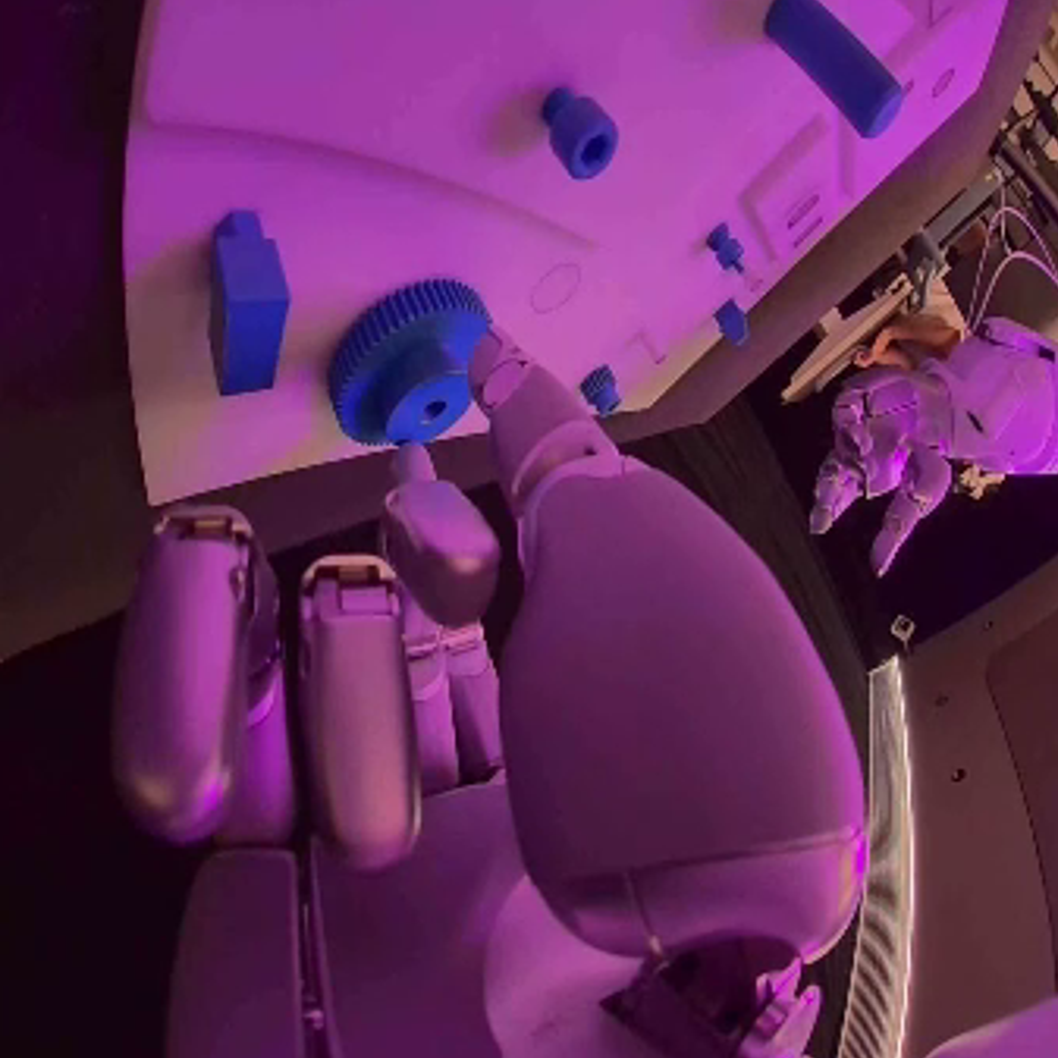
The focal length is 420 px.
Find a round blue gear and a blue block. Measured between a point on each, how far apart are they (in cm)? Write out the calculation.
Round blue gear: at (397, 375), depth: about 12.4 cm
Blue block: at (252, 299), depth: about 6.3 cm
Offset across the image: about 1.1 cm
Depth offset = 12.4 - 6.3 = 6.1 cm
Distance = sqrt(offset across the image^2 + depth offset^2) = sqrt(1.1^2 + 6.1^2) = 6.2 cm
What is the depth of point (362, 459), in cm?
18.9
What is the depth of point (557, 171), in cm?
9.8
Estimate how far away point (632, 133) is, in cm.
9.8
